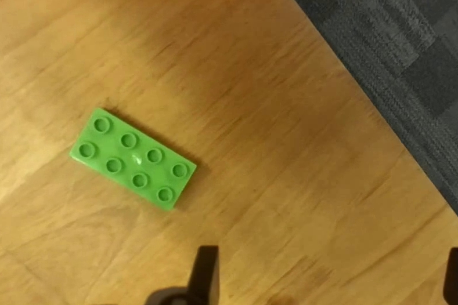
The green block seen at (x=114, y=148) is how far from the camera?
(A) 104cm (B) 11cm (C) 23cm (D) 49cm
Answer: (C) 23cm
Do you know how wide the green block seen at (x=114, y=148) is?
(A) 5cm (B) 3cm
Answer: (B) 3cm
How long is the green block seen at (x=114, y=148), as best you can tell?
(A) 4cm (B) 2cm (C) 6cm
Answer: (C) 6cm
